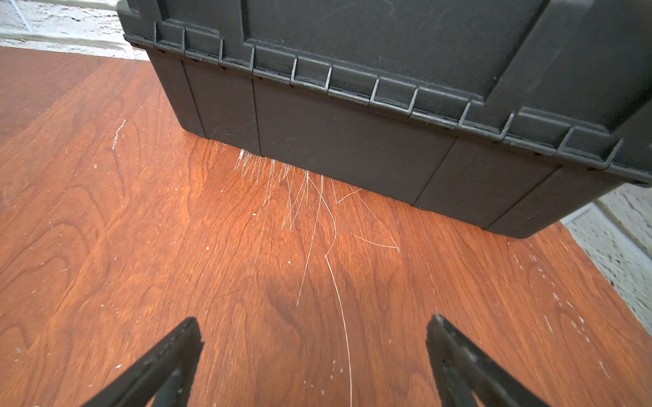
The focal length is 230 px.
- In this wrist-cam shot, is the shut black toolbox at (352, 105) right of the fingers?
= Yes
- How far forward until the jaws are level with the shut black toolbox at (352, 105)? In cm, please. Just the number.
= 11.4
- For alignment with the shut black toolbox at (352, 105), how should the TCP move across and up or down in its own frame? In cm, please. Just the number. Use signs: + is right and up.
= 2.4, 7.1
